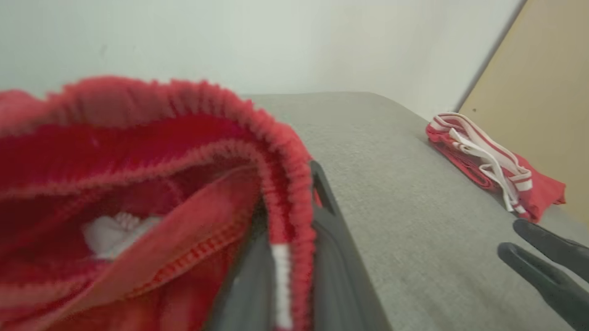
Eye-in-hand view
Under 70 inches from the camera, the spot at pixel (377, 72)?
yes

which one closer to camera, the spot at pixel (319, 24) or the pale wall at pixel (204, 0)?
pale wall at pixel (204, 0)

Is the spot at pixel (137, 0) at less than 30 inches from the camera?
yes

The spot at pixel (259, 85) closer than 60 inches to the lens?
yes

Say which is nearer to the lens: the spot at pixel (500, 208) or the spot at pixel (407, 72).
spot at pixel (500, 208)

